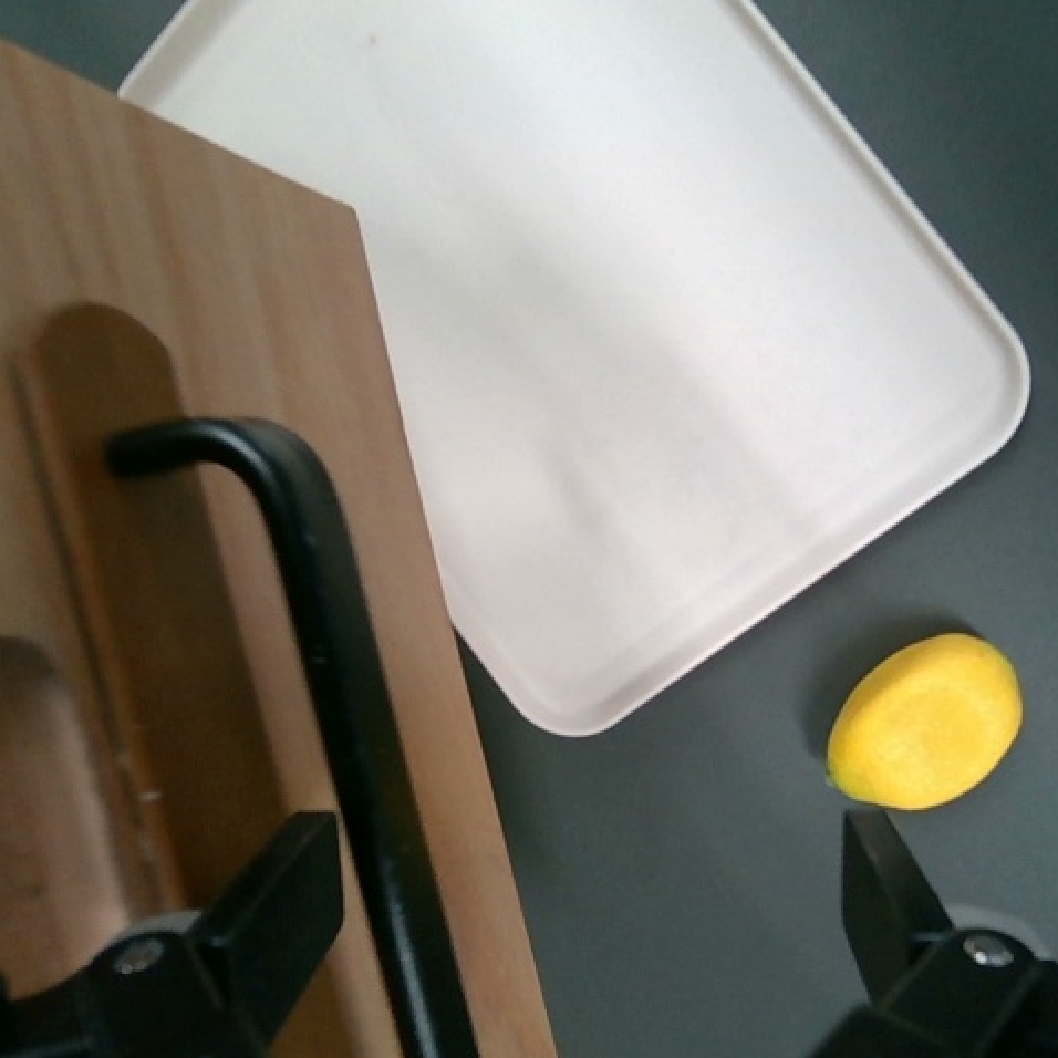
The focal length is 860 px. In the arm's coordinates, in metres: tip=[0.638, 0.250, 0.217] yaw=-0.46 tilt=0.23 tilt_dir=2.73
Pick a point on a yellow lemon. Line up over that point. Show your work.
Yellow lemon: pixel (926, 718)
Spot straight below the gripper: (737, 579)
Error right in the image ≈ 0.079 m
Error up in the image ≈ -0.046 m
Image right, in the arm's axes = (cos(yaw), sin(yaw)) = (cos(-0.46), sin(-0.46)) = (0.896, -0.444)
Image up, in the arm's axes = (-sin(yaw), cos(yaw)) = (0.444, 0.896)
Move = error right * image right + error up * image up = 0.079 * (0.896, -0.444) + (-0.046) * (0.444, 0.896) = (0.050, -0.076) m
Goal = tip + move = (0.638, 0.250) + (0.050, -0.076) = (0.688, 0.174) m
Length of the move = sqrt(0.050^2 + (-0.076)^2) = 0.091 m
Lined up to begin with (within 0.02 m)? 0.091 >= 0.02, so no
